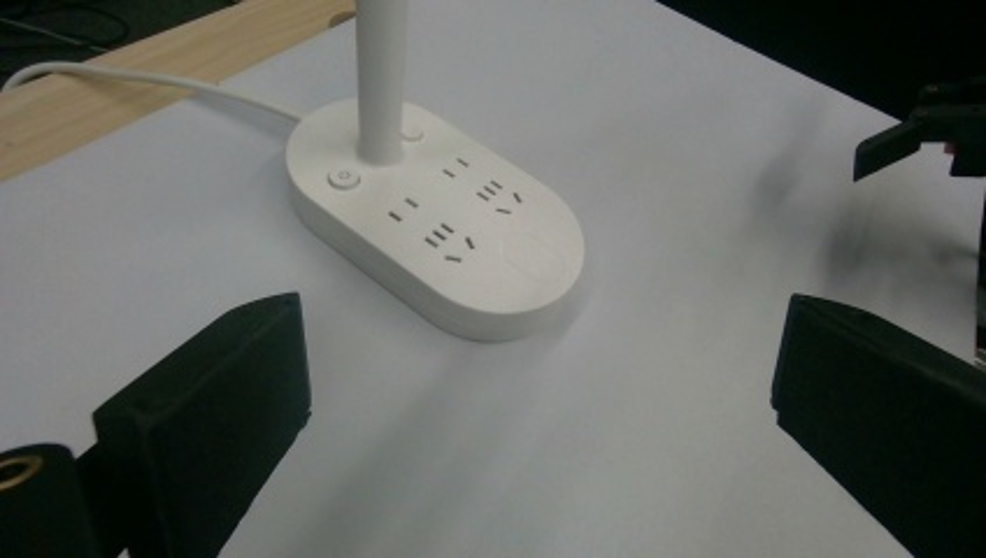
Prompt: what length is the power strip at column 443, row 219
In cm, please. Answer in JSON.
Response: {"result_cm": 17.4}

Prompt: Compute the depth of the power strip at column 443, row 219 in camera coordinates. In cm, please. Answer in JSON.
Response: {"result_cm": 26.4}

